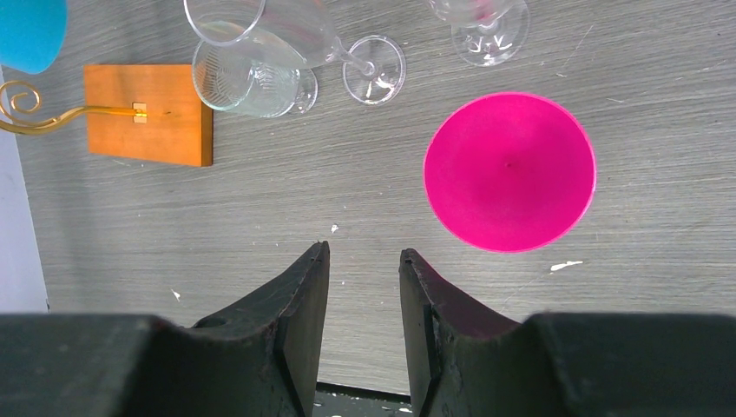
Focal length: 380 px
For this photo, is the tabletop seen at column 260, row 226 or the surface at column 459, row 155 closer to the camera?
the surface at column 459, row 155
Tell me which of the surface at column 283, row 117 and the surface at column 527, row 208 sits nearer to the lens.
the surface at column 527, row 208
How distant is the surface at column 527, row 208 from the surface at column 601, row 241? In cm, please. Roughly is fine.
18 cm
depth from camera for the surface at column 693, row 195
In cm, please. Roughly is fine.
29 cm
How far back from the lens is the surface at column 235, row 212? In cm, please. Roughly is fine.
47 cm
